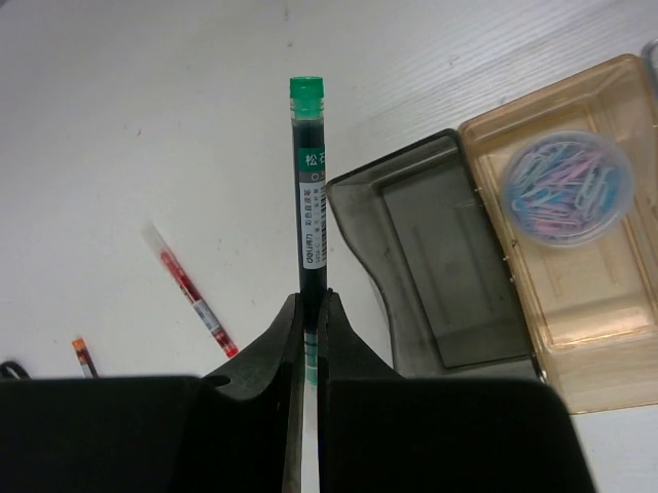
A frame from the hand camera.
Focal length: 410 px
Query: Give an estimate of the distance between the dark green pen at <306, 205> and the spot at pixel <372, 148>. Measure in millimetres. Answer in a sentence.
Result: The dark green pen at <306, 205> and the spot at pixel <372, 148> are 182 mm apart.
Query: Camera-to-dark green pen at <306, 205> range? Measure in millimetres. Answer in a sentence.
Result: Judging by eye, the dark green pen at <306, 205> is 118 mm from the camera.
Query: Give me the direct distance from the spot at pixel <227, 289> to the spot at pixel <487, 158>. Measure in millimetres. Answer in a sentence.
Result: A string stretched from the spot at pixel <227, 289> to the spot at pixel <487, 158> would measure 232 mm.
